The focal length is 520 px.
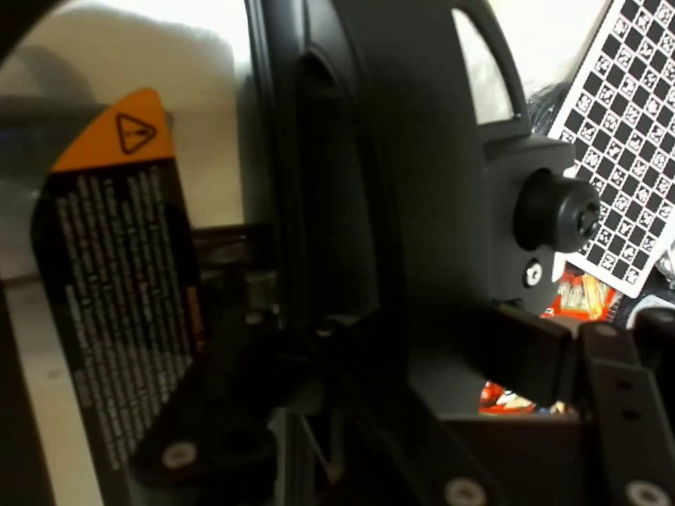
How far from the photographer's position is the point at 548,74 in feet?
1.658

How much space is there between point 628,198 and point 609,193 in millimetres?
27

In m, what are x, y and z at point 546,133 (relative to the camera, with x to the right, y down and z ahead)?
(0.202, -0.116, 0.496)

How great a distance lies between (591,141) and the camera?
512mm

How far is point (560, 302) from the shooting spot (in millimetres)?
543

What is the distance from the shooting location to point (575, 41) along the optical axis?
0.499 metres

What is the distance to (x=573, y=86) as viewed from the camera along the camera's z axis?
495 millimetres

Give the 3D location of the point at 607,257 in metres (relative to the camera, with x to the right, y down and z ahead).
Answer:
(0.286, 0.005, 0.545)

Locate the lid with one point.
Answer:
[436,175]

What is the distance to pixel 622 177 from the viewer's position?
53.1 cm

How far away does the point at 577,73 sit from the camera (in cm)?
49.8

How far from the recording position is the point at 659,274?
1.962 ft

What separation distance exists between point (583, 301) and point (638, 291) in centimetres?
6.8

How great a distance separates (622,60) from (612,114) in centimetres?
5.2

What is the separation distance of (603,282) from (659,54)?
237 millimetres
